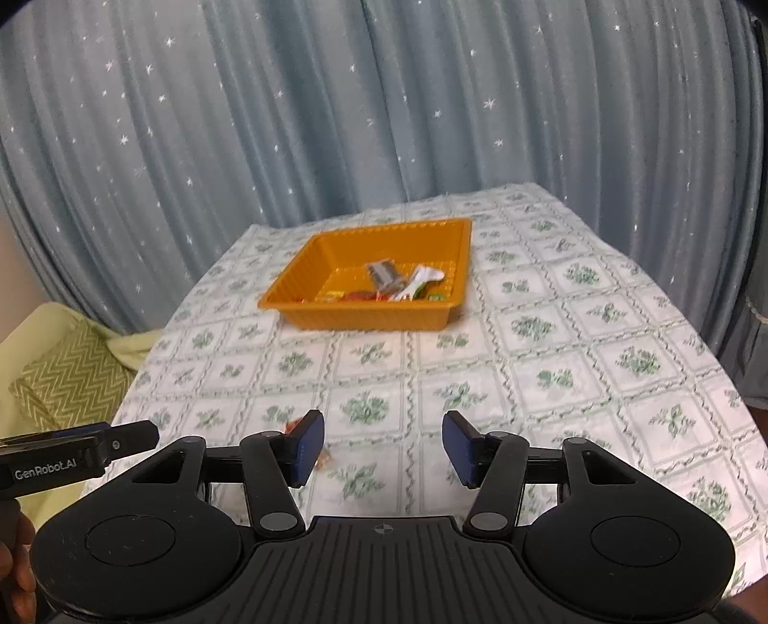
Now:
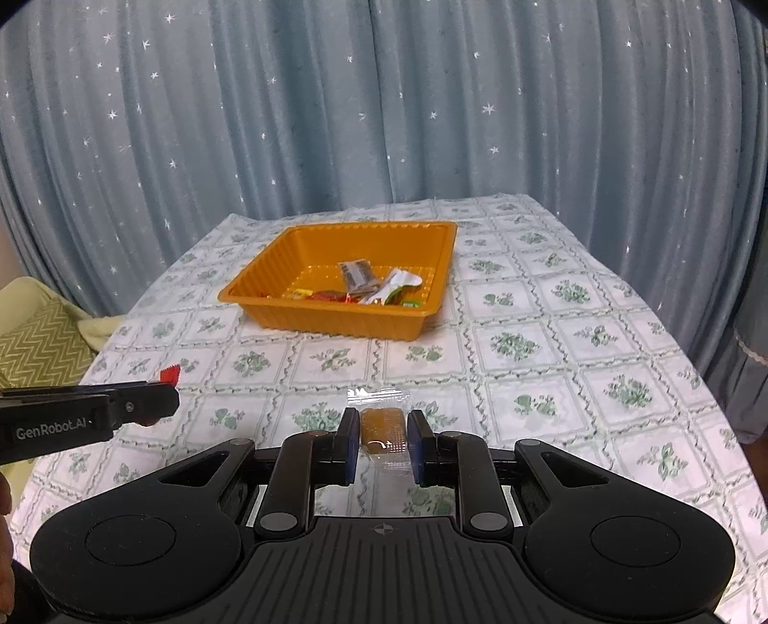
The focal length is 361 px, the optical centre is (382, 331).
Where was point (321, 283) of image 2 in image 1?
[350, 284]
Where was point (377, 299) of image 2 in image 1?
[405, 295]
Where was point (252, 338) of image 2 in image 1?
[292, 340]
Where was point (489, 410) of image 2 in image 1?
[515, 386]
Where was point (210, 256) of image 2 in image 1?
[238, 266]
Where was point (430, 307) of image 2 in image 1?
[455, 299]
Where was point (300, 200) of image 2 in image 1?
[318, 206]
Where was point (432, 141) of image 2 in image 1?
[439, 139]
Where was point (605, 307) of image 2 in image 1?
[613, 286]
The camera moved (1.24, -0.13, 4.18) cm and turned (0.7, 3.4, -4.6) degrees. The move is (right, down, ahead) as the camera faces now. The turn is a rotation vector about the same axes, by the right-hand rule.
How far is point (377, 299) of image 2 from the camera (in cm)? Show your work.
In image 1: (405, 295)
Lens distortion: small
Without the rotation = (405, 295) rotated by (-0.7, -3.4, 4.6) degrees = (386, 301)
Parallax in x = 386 - 377 = 9 px, too small to triangulate
Estimated depth ~ 43.7 cm
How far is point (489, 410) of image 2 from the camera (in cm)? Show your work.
In image 1: (515, 386)
Lens distortion: small
Without the rotation = (515, 386) rotated by (-0.7, -3.4, 4.6) degrees = (487, 399)
Parallax in y = 399 - 410 = -11 px
Pixels from centre = 399 - 331 = 68 px
Depth = (focal length * move down - pixels from centre * move ahead) / parallax = (361 * (-0.13) - 68 * 4.18) / (-11) = (-46.93 - 284.24) / (-11) = -331.17 / (-11) = 30.1 cm
